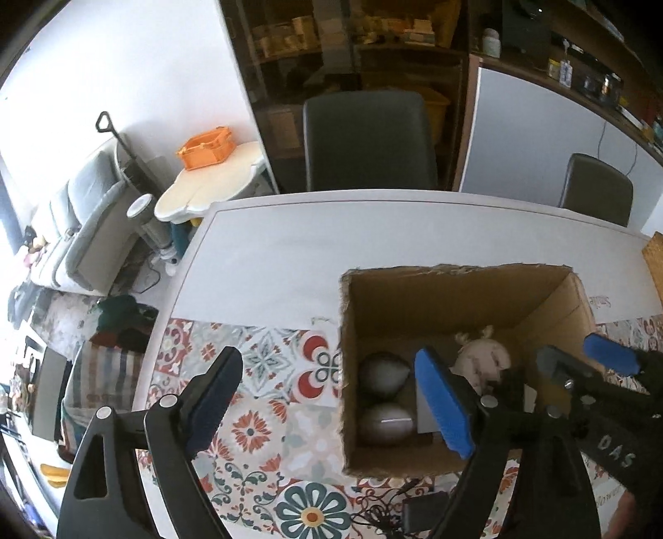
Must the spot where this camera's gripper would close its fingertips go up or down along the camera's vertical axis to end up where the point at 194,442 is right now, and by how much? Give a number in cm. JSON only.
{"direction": "down", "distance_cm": 1.7}

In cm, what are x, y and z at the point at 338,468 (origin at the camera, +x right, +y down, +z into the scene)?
(1.1, 21.6, 23.8)

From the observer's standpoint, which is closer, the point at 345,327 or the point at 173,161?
the point at 345,327

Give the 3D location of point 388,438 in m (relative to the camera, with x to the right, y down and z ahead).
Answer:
(0.062, 0.163, 0.225)

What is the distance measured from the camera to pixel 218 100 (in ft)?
3.422

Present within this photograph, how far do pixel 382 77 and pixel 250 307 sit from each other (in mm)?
951

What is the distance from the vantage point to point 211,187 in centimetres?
106.0

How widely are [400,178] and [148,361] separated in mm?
800

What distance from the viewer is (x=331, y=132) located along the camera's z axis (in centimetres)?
66.1

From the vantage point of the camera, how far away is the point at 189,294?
0.407 meters

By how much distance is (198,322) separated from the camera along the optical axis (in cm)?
37.3

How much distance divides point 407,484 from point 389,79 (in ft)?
3.747

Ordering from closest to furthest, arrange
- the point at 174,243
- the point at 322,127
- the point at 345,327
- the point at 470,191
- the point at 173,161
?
the point at 345,327, the point at 322,127, the point at 470,191, the point at 174,243, the point at 173,161

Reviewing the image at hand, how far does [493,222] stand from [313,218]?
346 mm

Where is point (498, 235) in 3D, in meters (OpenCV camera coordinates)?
(0.309, -0.084, 0.384)

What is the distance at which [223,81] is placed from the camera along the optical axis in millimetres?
948

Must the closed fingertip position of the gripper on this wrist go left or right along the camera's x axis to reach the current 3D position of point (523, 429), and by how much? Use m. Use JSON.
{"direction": "right", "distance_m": 0.064}

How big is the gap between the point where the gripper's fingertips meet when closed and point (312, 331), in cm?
21.5

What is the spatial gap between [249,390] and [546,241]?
1.914ft

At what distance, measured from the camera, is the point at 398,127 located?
63.3 centimetres

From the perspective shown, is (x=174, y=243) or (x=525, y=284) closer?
(x=525, y=284)

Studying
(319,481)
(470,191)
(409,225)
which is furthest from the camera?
(470,191)

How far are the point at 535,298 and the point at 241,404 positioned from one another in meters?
0.379

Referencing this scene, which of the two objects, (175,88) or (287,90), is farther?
(175,88)

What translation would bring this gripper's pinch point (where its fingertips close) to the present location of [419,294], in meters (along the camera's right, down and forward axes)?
(0.079, -0.024, 0.082)

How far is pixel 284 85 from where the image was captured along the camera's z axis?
2.559 feet

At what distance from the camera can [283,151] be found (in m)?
1.056
